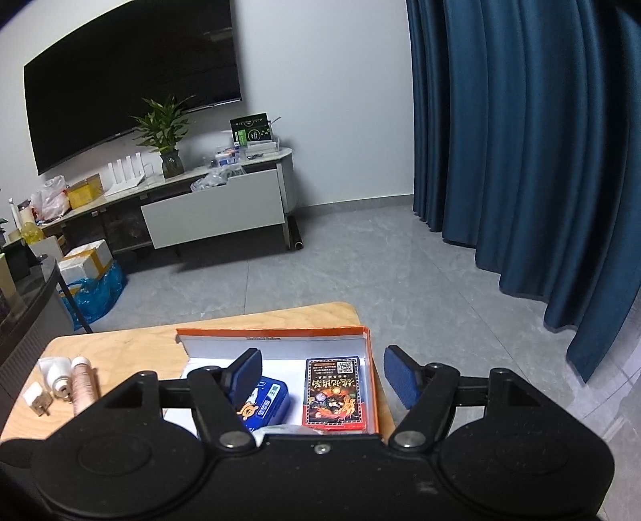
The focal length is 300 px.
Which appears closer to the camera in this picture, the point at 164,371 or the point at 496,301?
the point at 164,371

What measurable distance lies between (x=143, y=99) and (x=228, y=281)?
1.018m

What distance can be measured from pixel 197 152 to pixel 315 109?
0.677 m

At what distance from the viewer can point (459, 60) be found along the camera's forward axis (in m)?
0.863

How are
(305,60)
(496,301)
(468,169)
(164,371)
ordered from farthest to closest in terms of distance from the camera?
(305,60), (468,169), (496,301), (164,371)

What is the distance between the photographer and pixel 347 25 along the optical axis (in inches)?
44.06

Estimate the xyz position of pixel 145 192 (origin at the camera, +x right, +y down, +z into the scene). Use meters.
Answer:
(-0.808, -0.409, 1.150)

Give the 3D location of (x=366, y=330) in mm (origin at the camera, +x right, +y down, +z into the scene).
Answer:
(46, 51, 308)

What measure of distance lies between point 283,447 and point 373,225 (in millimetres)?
1594

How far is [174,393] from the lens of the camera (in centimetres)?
8.2

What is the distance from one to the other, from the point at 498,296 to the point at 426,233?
581mm

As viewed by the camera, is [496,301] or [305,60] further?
[305,60]

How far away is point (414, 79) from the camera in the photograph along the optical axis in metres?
1.214

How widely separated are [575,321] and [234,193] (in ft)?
4.488

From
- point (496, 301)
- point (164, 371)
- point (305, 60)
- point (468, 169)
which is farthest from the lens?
point (305, 60)

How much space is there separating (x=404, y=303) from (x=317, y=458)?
1014mm

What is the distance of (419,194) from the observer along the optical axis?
154.9 cm

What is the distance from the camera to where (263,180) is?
44.21 inches

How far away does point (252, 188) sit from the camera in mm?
1133

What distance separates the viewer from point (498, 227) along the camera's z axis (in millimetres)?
1020

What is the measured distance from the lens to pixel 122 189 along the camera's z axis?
1.249 metres

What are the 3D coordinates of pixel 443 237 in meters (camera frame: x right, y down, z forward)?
(0.600, -0.225, 1.396)
